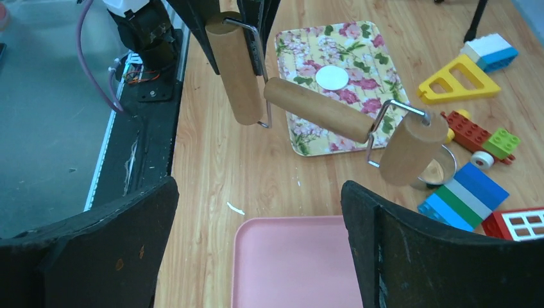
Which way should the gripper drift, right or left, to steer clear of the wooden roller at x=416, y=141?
left
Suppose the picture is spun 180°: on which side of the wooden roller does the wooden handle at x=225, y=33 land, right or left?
right
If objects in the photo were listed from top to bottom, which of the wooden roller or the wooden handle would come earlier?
the wooden handle
